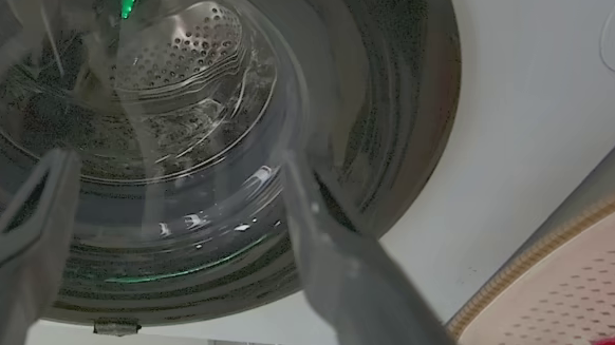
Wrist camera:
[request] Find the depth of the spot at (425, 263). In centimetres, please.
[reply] 64.4cm
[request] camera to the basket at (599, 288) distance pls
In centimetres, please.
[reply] 53.5cm
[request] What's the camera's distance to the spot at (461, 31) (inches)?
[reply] 17.4in
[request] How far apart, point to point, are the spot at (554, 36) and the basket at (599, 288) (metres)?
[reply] 0.227m
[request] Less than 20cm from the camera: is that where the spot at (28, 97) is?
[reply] no
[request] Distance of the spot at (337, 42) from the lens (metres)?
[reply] 0.377m
